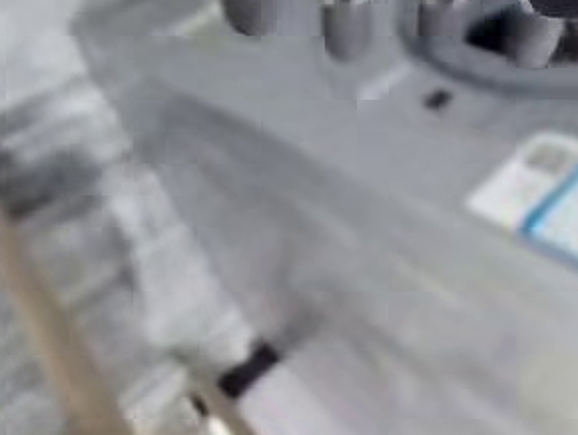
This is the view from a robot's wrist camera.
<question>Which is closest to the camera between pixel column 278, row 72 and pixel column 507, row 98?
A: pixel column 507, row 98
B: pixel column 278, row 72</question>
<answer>A: pixel column 507, row 98</answer>
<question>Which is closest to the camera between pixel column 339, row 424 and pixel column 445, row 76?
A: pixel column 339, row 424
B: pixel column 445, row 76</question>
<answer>B: pixel column 445, row 76</answer>
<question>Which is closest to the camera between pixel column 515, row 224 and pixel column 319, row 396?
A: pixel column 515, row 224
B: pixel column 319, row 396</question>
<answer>A: pixel column 515, row 224</answer>
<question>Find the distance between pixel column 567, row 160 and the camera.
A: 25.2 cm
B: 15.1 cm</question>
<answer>A: 25.2 cm</answer>
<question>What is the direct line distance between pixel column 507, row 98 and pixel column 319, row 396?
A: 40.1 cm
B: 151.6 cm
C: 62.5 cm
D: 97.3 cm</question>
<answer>C: 62.5 cm</answer>
